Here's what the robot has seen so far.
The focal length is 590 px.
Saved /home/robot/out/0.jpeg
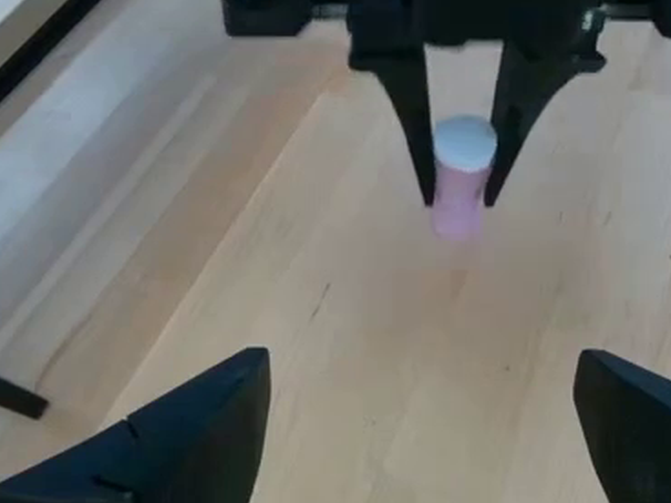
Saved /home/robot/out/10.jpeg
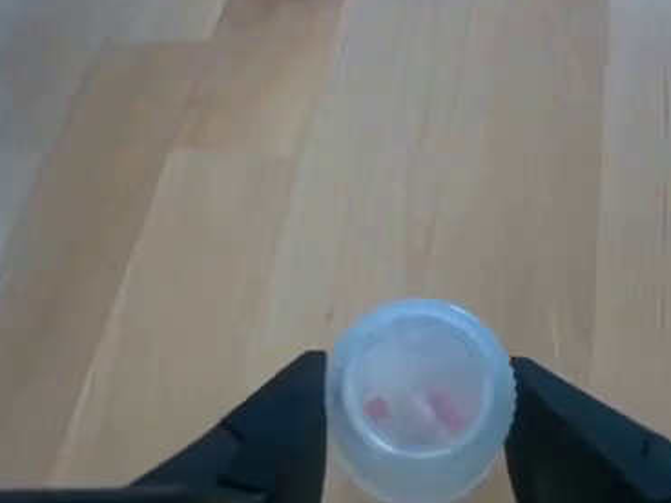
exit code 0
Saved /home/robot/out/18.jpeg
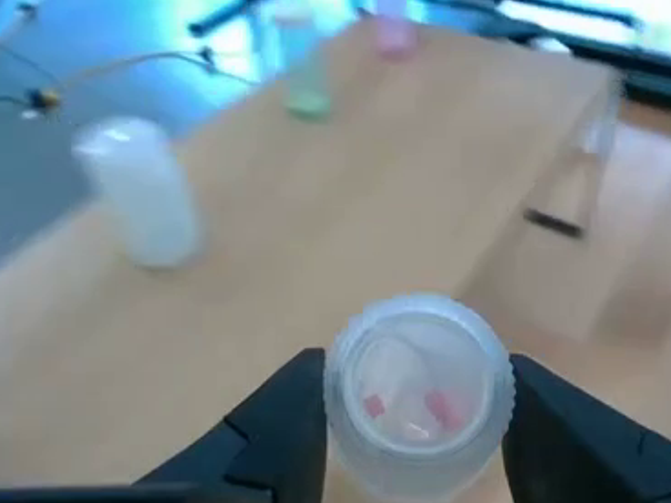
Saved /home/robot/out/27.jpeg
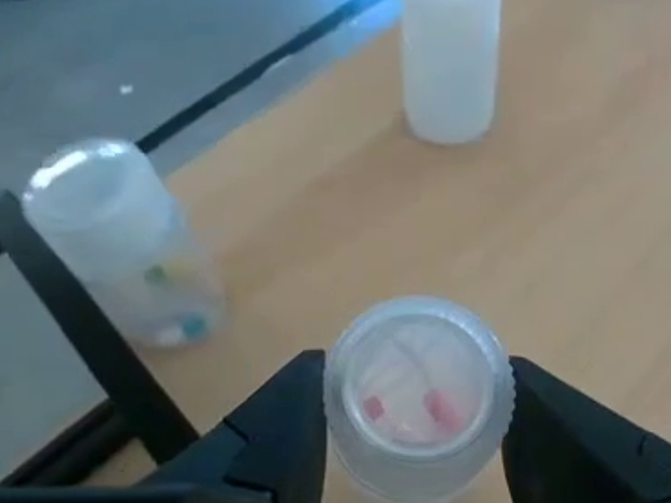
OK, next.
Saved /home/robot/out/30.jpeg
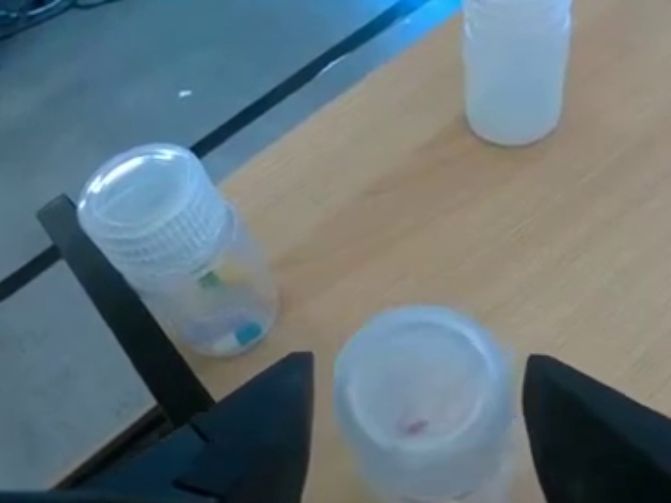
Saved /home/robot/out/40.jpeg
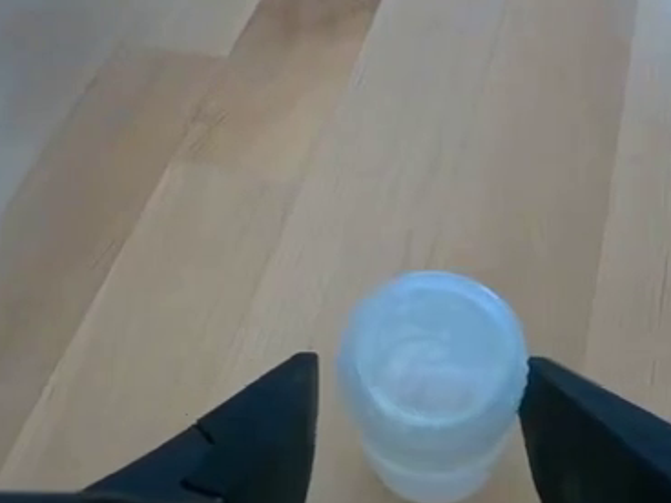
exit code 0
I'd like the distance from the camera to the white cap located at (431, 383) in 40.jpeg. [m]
0.096
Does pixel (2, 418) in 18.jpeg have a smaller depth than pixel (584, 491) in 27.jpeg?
no
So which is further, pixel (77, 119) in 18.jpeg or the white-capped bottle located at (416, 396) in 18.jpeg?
pixel (77, 119) in 18.jpeg
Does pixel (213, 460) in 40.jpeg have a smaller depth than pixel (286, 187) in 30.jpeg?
yes
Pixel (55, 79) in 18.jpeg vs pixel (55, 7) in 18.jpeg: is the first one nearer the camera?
yes
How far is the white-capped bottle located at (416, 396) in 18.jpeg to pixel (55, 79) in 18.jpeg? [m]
2.764
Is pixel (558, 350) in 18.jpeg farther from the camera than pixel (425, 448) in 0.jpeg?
yes
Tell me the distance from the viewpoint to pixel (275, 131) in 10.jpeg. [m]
0.203
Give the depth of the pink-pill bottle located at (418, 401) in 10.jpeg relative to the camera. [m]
0.094
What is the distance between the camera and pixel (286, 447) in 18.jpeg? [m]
0.068
